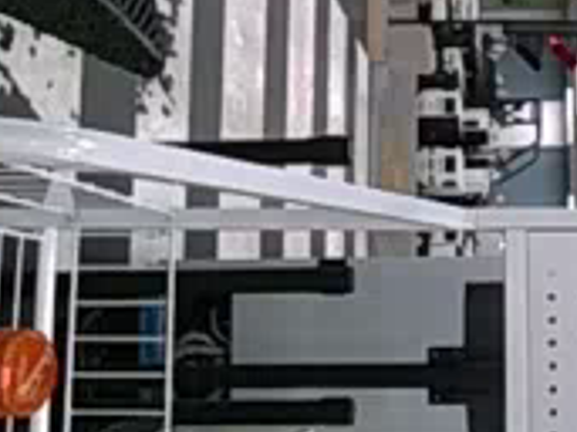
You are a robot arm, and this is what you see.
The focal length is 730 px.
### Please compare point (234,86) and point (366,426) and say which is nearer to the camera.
point (366,426)

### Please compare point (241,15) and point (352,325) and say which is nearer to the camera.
point (352,325)

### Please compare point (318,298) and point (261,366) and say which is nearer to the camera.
point (261,366)

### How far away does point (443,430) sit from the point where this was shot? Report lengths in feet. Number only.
6.7

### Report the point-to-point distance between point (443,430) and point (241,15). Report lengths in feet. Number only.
7.3

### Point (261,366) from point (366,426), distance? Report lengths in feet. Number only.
2.6

